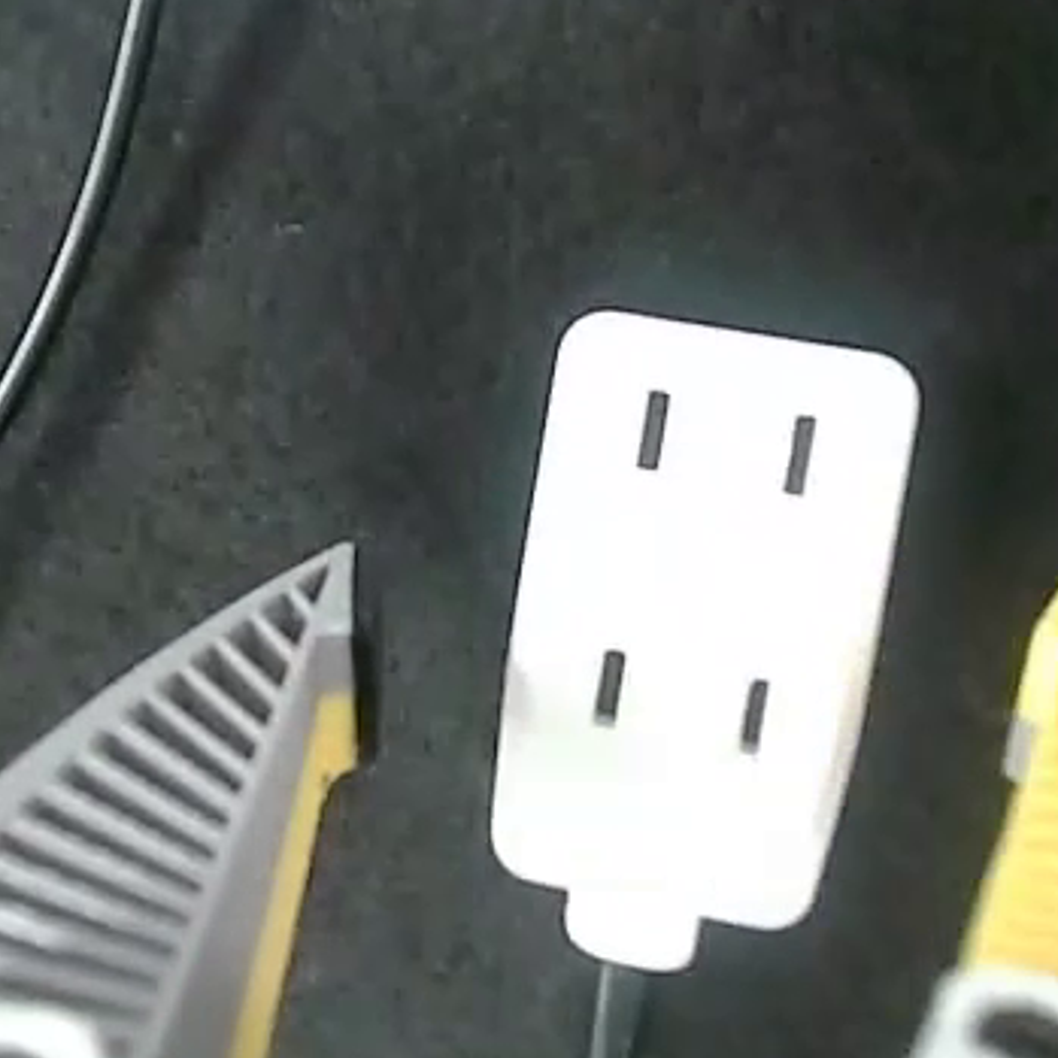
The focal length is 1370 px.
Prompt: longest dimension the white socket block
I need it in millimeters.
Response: 56

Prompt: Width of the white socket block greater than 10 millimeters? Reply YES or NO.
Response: YES

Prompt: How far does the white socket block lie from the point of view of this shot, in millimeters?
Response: 115

